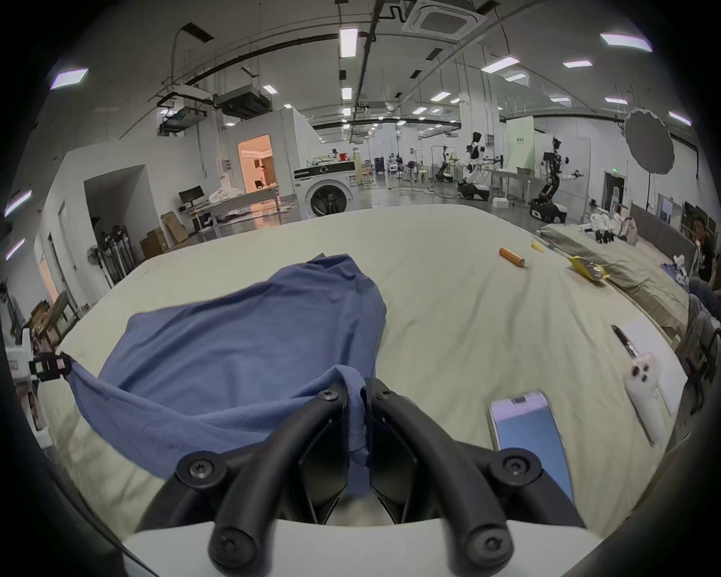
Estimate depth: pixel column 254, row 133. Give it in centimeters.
498.6 cm
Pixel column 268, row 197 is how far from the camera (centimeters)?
186.0 cm
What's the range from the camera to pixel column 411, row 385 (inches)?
8.4 in
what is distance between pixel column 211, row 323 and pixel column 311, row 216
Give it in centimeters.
183.2 cm
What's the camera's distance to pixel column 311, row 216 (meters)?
1.969 m
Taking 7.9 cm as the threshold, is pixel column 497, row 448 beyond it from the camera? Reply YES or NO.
YES
